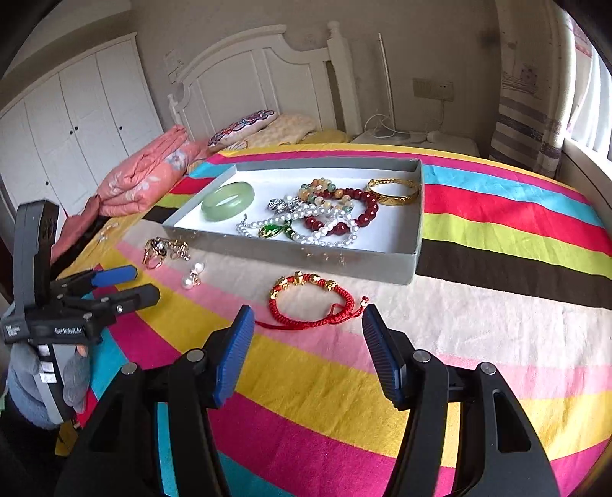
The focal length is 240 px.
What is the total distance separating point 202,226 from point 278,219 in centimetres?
12.2

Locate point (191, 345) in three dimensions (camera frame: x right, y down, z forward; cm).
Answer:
(-9.3, 7.4, 16.4)

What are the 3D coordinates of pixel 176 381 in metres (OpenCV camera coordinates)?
(-0.042, 0.042, 0.059)

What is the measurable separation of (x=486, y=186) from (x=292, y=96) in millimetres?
1096

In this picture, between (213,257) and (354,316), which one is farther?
(213,257)

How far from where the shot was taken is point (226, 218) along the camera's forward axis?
0.939 ft

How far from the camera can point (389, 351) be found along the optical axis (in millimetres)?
79

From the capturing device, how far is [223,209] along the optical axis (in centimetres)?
27.9

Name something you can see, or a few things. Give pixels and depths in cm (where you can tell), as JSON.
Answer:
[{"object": "green jade bangle", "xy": [228, 200]}, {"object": "white nightstand", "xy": [413, 140], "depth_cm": 77.2}, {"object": "red cord bracelet", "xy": [310, 302]}, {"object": "grey tray", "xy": [291, 256], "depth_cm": 19.3}, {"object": "gold bangle", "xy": [394, 191]}, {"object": "white headboard", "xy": [264, 84], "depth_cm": 102.3}]

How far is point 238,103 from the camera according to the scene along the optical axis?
1.182 metres

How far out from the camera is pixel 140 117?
1.540 metres

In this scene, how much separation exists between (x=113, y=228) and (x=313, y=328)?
1270 millimetres

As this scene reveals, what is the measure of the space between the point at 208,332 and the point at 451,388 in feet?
0.559

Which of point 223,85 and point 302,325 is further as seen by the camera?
point 223,85

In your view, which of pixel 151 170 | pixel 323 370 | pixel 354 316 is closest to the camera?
pixel 323 370

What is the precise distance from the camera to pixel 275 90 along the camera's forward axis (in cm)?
102.1

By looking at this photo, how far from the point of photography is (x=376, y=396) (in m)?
0.113

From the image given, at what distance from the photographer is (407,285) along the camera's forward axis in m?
0.165
